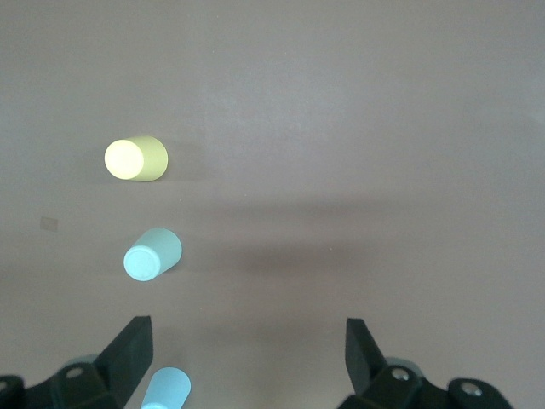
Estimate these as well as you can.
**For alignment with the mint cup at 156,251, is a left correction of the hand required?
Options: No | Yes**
Yes

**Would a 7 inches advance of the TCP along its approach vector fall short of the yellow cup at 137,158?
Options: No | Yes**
Yes

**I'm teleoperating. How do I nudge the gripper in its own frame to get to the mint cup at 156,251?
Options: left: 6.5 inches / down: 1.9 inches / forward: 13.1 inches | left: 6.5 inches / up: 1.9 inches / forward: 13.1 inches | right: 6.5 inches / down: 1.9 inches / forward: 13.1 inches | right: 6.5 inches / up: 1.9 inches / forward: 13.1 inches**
left: 6.5 inches / down: 1.9 inches / forward: 13.1 inches

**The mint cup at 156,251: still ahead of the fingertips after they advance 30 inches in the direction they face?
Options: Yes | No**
No

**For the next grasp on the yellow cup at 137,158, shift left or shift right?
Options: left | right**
left

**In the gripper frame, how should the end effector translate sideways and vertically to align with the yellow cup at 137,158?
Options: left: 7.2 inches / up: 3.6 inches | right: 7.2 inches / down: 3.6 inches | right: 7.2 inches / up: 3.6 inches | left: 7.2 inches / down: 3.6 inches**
left: 7.2 inches / up: 3.6 inches

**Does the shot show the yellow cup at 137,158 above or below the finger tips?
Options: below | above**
above

